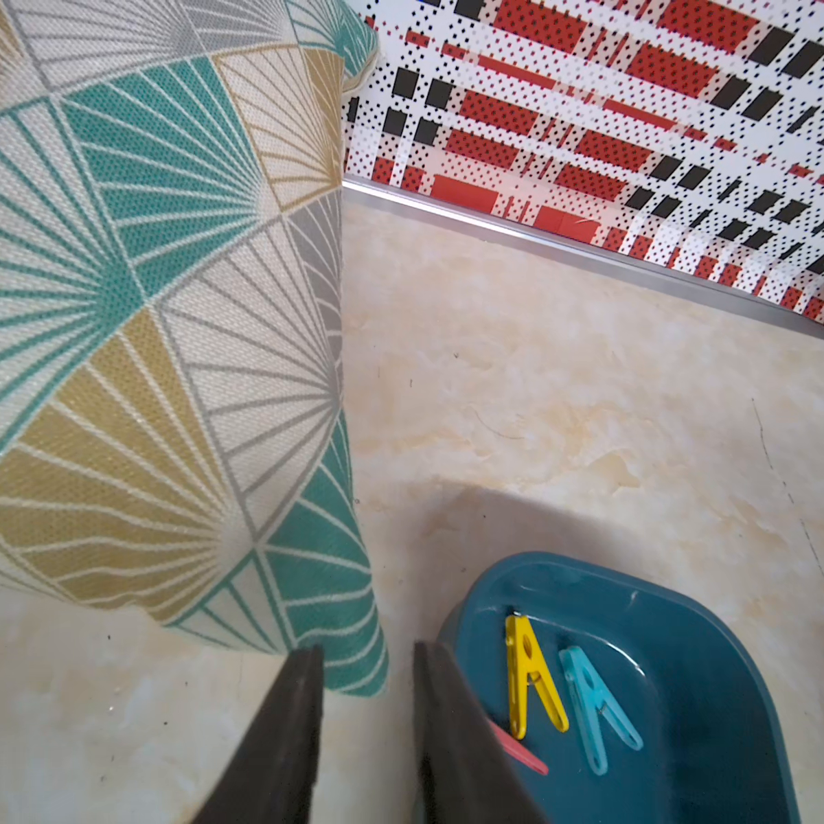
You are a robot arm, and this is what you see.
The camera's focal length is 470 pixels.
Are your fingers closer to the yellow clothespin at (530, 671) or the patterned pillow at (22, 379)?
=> That's the patterned pillow.
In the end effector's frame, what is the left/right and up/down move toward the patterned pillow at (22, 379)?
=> You'd move 3.7 inches left and 1.5 inches up.
